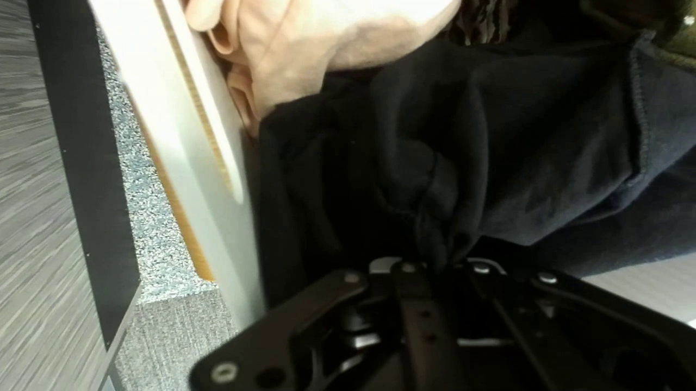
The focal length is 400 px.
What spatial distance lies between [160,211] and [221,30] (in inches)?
32.24

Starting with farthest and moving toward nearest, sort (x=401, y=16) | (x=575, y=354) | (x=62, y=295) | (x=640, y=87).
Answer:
(x=62, y=295) > (x=401, y=16) > (x=640, y=87) > (x=575, y=354)

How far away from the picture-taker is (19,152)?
1.625 feet

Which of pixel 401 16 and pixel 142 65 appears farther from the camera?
pixel 401 16

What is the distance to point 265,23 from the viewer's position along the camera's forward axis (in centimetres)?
15.9

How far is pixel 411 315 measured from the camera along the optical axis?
96mm

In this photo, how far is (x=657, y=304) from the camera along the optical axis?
0.202 metres

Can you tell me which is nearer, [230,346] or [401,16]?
[230,346]

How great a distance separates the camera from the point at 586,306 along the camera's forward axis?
0.359ft

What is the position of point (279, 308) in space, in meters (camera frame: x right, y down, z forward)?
(-0.018, 0.029, 0.105)

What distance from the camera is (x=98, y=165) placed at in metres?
0.751

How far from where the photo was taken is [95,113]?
2.472 ft

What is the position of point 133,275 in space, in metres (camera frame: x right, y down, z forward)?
(-0.499, 0.179, 0.924)

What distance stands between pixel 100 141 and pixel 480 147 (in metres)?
0.827

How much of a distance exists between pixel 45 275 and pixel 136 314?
499mm

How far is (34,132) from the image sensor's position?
0.535 meters

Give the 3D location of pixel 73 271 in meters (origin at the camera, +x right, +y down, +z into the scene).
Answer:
(-0.432, 0.115, 0.626)

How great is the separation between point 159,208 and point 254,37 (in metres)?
0.827

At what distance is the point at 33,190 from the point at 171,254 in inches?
17.30

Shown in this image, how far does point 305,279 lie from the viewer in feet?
0.465

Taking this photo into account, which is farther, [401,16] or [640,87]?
[401,16]

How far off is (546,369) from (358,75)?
0.146m

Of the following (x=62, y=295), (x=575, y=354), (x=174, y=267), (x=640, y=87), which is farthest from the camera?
(x=174, y=267)
